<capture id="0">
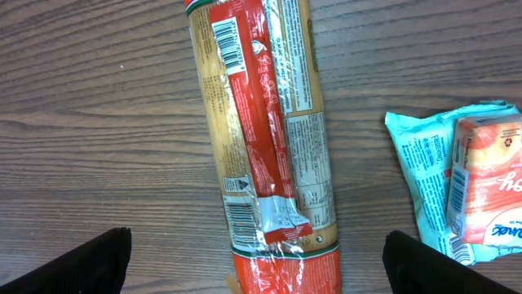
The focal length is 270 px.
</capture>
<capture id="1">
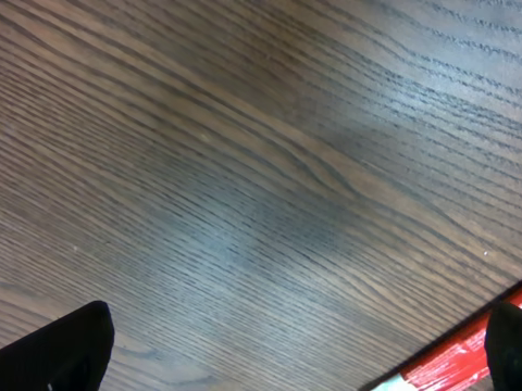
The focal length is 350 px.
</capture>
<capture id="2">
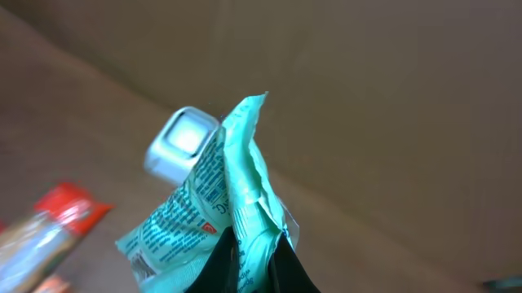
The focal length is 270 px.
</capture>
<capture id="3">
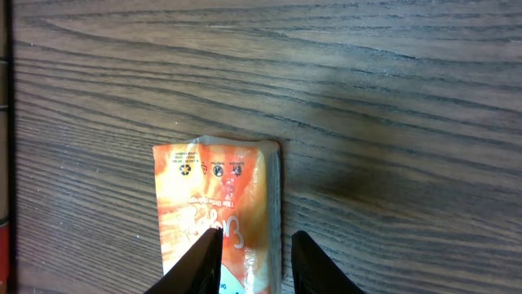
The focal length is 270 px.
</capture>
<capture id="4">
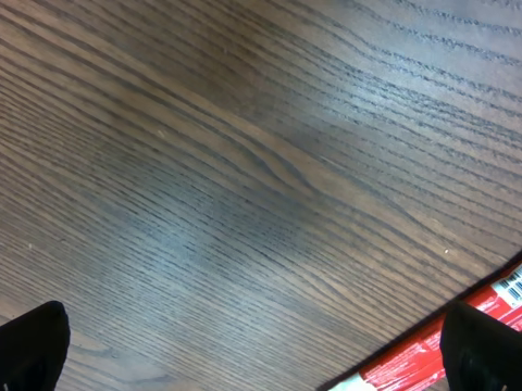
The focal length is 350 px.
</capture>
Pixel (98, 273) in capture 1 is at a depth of 20.9 cm.
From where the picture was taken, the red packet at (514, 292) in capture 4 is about 17.2 cm away.
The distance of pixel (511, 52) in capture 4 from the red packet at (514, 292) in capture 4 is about 11.0 cm.
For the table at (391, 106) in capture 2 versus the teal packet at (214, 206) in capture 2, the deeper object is the table.
